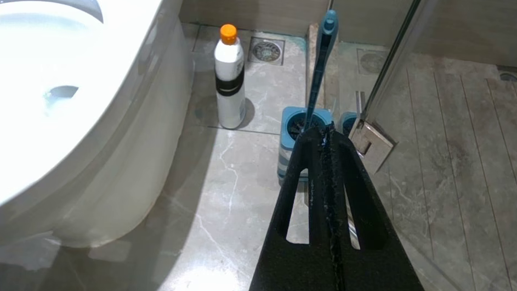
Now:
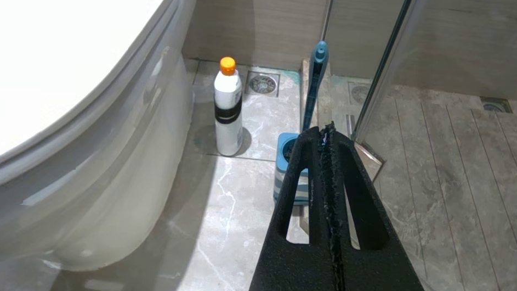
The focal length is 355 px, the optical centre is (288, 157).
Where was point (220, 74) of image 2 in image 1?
[221, 43]
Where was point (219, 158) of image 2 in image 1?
[221, 131]
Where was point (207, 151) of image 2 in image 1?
[208, 123]
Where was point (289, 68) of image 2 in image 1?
[295, 34]
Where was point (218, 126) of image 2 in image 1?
[219, 97]
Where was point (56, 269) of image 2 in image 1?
[57, 245]
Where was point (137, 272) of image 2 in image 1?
[139, 248]
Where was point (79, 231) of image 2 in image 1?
[76, 212]
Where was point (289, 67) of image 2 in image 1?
[294, 33]
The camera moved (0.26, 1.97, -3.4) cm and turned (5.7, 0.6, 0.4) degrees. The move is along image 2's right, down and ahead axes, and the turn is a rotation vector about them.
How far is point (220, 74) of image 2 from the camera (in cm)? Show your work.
Match in image 1: (221, 43)
Lens distortion: small
Corrected for the turn = (221, 43) rotated by (-5.7, -0.6, -0.4) degrees = (218, 81)
Shift in y = 81 - 74 = 7 px, too small to triangulate
Depth by eye ≈ 74.3 cm
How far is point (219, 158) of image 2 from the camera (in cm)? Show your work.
Match in image 1: (221, 131)
Lens distortion: small
Corrected for the turn = (221, 131) rotated by (-5.7, -0.6, -0.4) degrees = (217, 167)
Shift in y = 167 - 158 = 9 px, too small to triangulate
Depth by eye ≈ 90.1 cm
